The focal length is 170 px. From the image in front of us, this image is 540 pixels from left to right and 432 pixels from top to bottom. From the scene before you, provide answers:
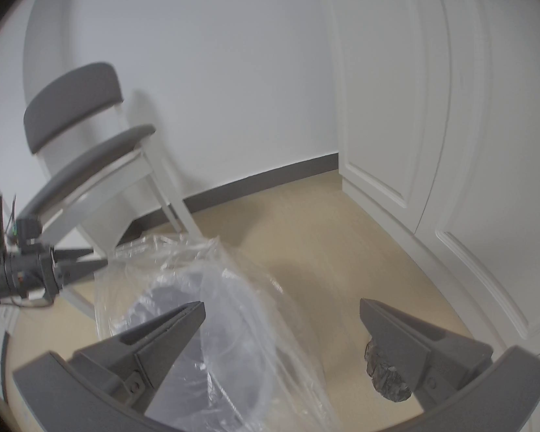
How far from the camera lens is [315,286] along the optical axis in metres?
0.41

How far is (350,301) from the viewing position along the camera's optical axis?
13.63 inches

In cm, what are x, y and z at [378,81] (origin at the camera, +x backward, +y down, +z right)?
(-28.0, -31.7, 24.7)

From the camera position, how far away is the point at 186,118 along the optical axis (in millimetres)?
605

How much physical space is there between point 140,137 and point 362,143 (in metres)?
0.56

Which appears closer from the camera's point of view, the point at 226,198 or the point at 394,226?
the point at 394,226

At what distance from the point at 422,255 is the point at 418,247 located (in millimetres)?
24

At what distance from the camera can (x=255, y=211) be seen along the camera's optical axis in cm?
72.8

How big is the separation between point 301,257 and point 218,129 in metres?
0.61

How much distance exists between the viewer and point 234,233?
651 mm

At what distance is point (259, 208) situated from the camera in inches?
29.26

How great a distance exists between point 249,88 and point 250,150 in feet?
0.88

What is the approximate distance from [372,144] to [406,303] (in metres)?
0.42

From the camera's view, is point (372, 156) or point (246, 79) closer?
point (372, 156)

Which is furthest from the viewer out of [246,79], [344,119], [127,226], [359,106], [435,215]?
[127,226]

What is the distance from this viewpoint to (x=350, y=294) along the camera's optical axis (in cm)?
36.0

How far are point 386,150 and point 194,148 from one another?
28.29 inches

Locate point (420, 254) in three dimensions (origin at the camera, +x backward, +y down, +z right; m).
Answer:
(-0.331, 0.099, 0.389)

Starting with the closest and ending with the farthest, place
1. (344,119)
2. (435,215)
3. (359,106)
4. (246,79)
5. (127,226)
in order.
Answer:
(435,215), (359,106), (344,119), (246,79), (127,226)

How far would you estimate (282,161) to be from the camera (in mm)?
798

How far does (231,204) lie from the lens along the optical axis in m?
0.83

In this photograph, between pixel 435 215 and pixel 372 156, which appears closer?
pixel 435 215

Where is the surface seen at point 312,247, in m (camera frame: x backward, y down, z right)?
(-0.507, 0.099, 0.131)
